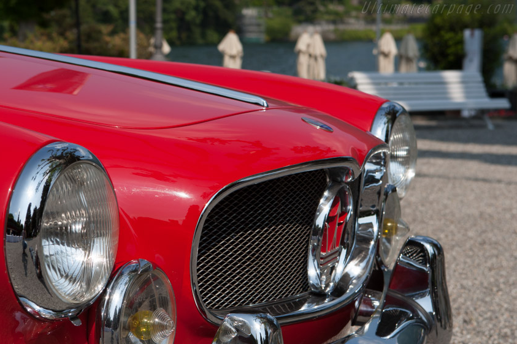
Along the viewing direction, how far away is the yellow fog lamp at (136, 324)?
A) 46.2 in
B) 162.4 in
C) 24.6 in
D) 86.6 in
A)
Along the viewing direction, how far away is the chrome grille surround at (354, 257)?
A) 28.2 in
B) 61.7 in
B)
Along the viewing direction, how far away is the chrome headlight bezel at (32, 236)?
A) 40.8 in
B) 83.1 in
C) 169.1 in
A)
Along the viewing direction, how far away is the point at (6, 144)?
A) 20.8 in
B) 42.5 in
B)
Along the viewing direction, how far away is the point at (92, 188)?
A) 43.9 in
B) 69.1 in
A)
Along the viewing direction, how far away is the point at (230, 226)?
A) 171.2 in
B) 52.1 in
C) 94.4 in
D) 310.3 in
B)
